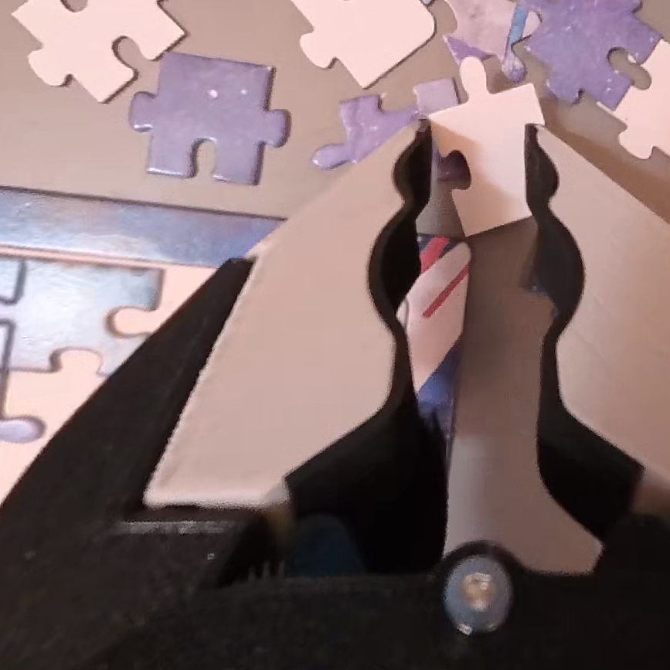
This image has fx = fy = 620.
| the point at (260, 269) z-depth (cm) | 9.7 |
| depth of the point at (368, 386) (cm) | 7.8 |
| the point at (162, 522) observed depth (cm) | 7.2 |
